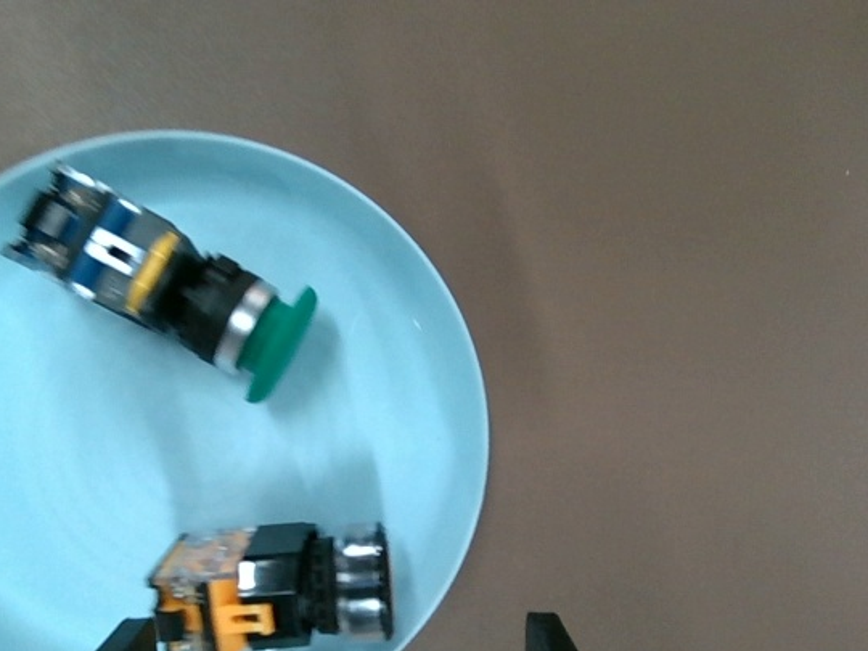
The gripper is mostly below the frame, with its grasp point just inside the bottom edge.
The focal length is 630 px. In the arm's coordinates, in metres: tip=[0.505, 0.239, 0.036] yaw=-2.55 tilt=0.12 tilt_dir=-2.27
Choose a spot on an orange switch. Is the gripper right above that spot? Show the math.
Orange switch: pixel (270, 593)
Spot straight below the gripper: (343, 611)
Gap right in the picture ~ -0.019 m
Gap up in the picture ~ 0.008 m
Picture right, in the arm's axes = (cos(yaw), sin(yaw)) = (cos(-2.55), sin(-2.55)) = (-0.830, -0.558)
Picture up, in the arm's axes = (-sin(yaw), cos(yaw)) = (0.558, -0.830)
Move = gap right * picture right + gap up * picture up = -0.019 * (-0.830, -0.558) + 0.008 * (0.558, -0.830) = (0.020, 0.004) m
Goal = tip + move = (0.505, 0.239) + (0.020, 0.004) = (0.525, 0.243) m
Distance to move = sqrt(0.020**2 + 0.004**2) = 0.02040 m
Lined up (within 0.02 m)? 0.02040 >= 0.02, so no
